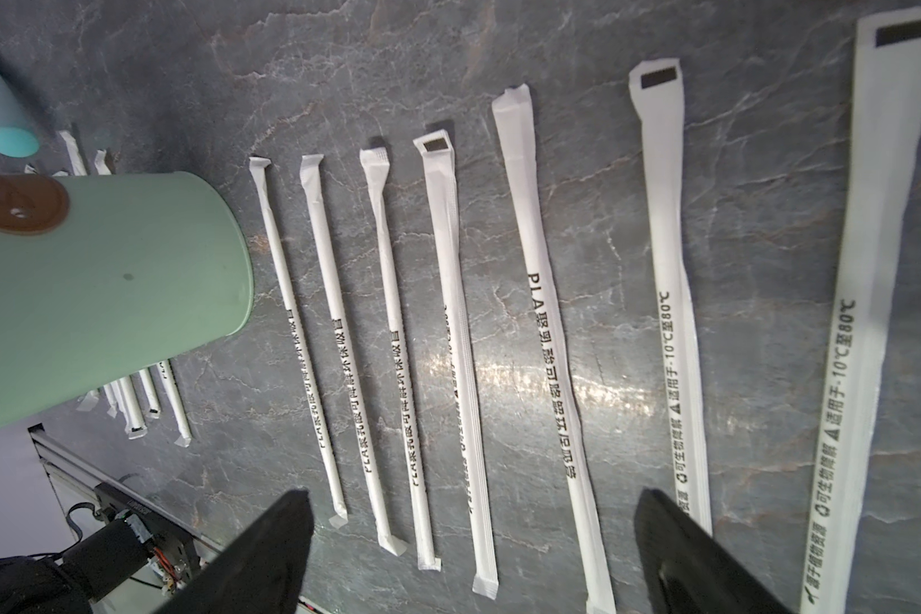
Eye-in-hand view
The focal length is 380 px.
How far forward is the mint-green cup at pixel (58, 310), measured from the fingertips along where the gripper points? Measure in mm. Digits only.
81

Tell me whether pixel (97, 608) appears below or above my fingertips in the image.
below

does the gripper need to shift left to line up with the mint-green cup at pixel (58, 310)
yes

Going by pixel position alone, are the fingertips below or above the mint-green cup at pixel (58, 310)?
below

